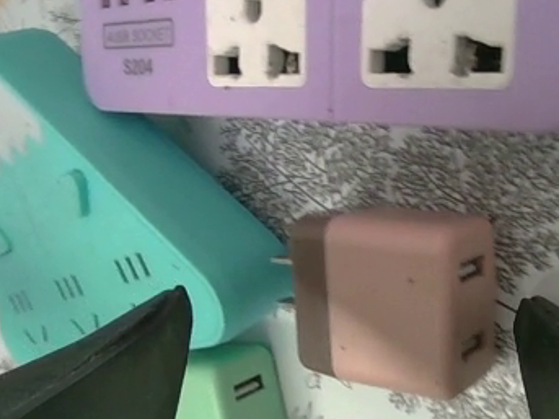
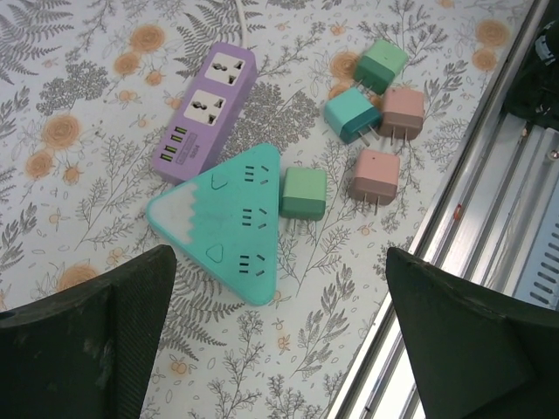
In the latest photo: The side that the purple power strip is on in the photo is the left.
